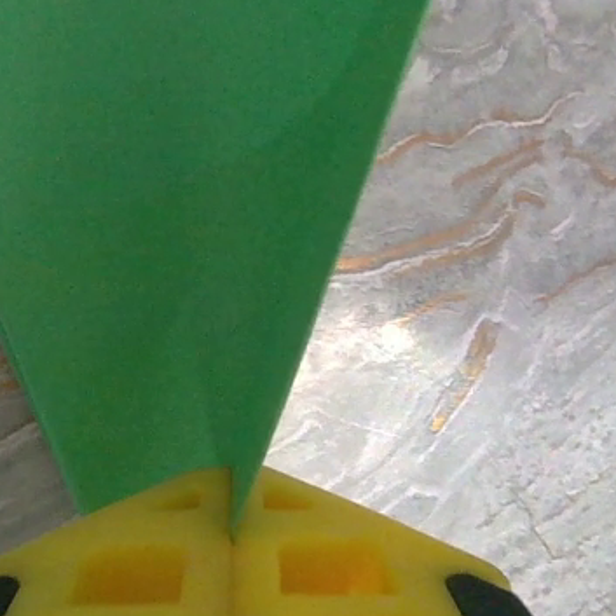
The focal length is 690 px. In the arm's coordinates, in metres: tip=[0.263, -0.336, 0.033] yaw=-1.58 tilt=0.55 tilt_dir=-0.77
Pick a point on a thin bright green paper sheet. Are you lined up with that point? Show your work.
Thin bright green paper sheet: pixel (152, 25)
Going straight down, the gripper lands at: (196, 474)
Gap right in the picture ≈ -0.007 m
Gap up in the picture ≈ 0.067 m
Picture right, in the arm's axes = (cos(yaw), sin(yaw)) = (cos(-1.58), sin(-1.58)) = (-0.009, -1.000)
Picture up, in the arm's axes = (-sin(yaw), cos(yaw)) = (1.000, -0.009)
Move = gap right × picture right + gap up × picture up = -0.007 × (-0.009, -1.000) + 0.067 × (1.000, -0.009) = (0.067, 0.006) m
Goal = tip + move = (0.263, -0.336) + (0.067, 0.006) = (0.330, -0.330) m
Distance to move = √(0.067² + 0.006²) = 0.067 m
Lined up (within 0.02 m)? 0.067 ≥ 0.02, so no
